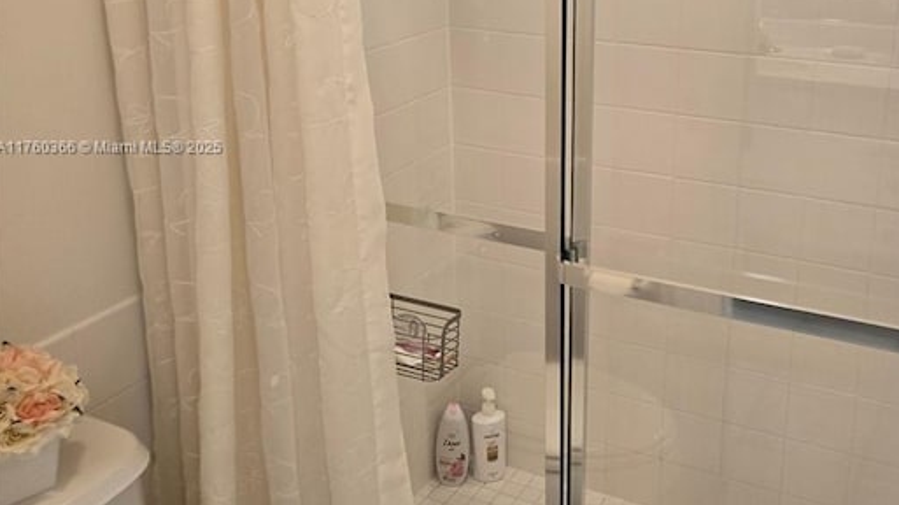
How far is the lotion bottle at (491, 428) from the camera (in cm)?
217.4
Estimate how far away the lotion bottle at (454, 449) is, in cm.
216.0
